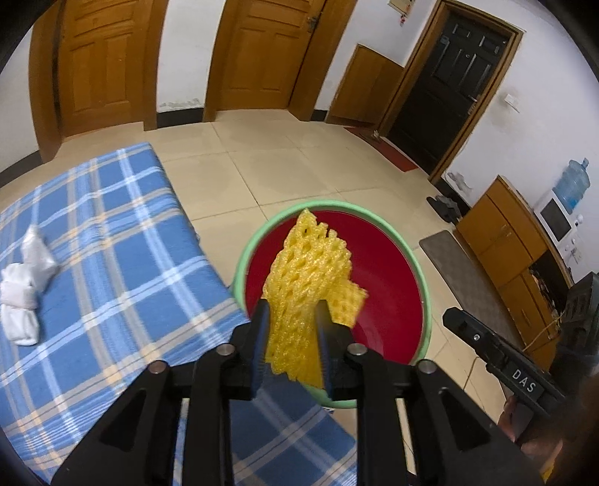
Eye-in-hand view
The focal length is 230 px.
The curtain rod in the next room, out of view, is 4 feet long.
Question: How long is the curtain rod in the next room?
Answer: 4 feet

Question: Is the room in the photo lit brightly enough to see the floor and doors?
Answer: Yes, the room is lit well enough to see both the floor and the doors.

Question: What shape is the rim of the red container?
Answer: The rim is round.

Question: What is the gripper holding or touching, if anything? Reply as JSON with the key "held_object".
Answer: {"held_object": "yellow foam netting"}

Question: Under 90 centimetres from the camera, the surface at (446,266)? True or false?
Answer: false

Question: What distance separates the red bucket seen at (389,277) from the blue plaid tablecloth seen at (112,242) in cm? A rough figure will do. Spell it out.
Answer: thirty-six centimetres

